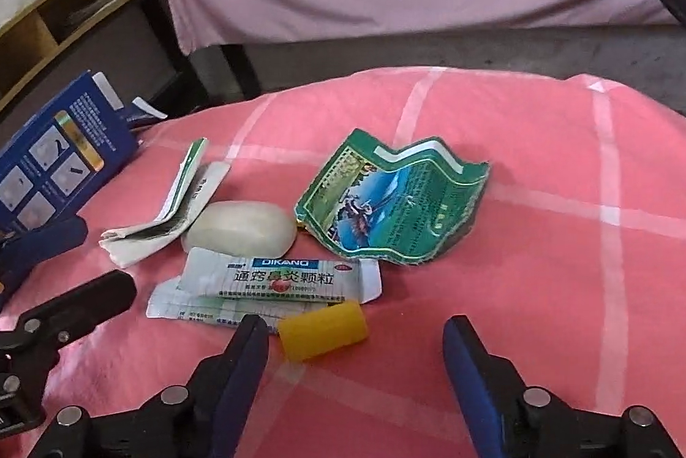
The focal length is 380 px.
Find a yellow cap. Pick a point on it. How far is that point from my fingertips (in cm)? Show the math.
Where the fingertips would meet: at (353, 329), depth ≈ 12.9 cm
Yellow cap: at (322, 332), depth ≈ 12.2 cm
Forward = object depth - fingertip depth = 12.2 - 12.9 = -0.7 cm
Right of the fingertips ≈ -1.0 cm
Down from the fingertips ≈ -0.1 cm
Distance = √(forward² + right² + down²) = √((-0.7)² + (-1.0)² + (-0.1)²) = 1.2 cm
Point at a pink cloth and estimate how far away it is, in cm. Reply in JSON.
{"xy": [569, 246], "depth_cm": 12.9}
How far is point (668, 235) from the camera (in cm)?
11.6
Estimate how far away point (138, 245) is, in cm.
15.0
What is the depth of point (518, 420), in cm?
6.8
